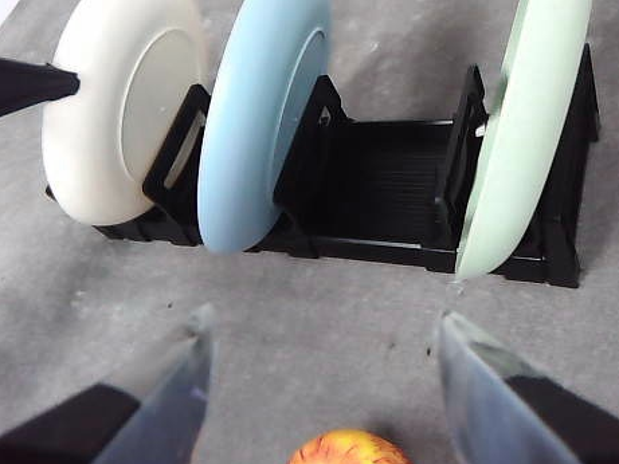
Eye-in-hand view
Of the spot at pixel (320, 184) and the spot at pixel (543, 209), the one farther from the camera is the spot at pixel (320, 184).
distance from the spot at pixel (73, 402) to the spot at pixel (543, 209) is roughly 25.5 cm
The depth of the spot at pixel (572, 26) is 23.0 cm.
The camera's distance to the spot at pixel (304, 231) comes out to 42.2 cm.
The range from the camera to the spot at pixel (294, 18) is 32.4 cm.
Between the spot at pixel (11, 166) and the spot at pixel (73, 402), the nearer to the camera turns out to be the spot at pixel (73, 402).
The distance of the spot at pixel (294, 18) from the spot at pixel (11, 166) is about 49.2 cm.
